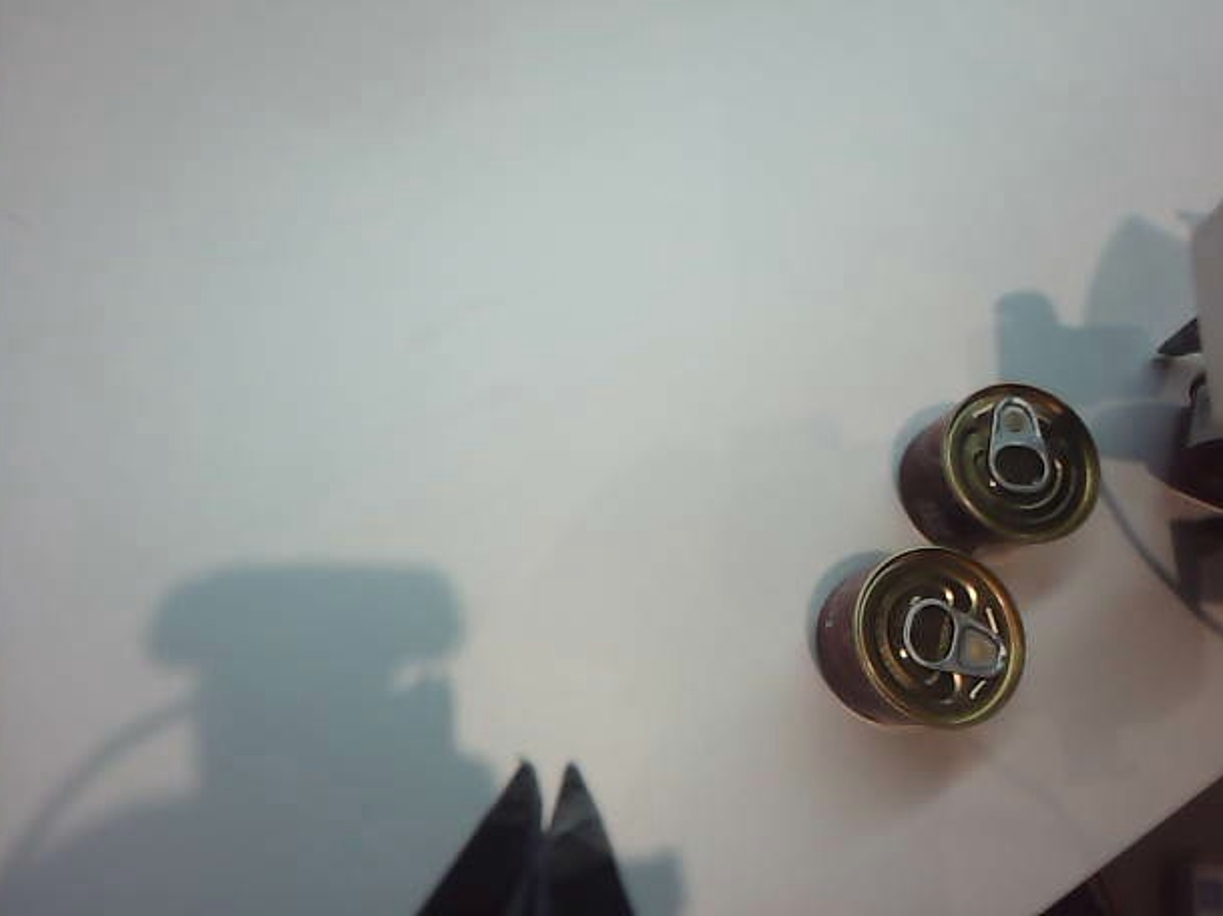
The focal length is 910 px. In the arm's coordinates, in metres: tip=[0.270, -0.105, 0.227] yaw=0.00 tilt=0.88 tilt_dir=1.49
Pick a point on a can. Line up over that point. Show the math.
Can: at (920, 635)
Where the gripper would land: (538, 792)
Gap right in the image: about 0.112 m
Gap up in the image: about 0.046 m
Image right, in the arm's axes = (cos(yaw), sin(yaw)) = (cos(0.00), sin(0.00)) = (1.000, 0.000)
Image up, in the arm's axes = (-sin(yaw), cos(yaw)) = (0.000, 1.000)
Move = gap right * image right + gap up * image up = 0.112 * (1.000, 0.000) + 0.046 * (0.000, 1.000) = (0.112, 0.046) m
Goal = tip + move = (0.270, -0.105) + (0.112, 0.046) = (0.382, -0.059) m
Length of the move = sqrt(0.112^2 + 0.046^2) = 0.121 m
Lined up to begin with (within 0.02 m)? 0.121 >= 0.02, so no
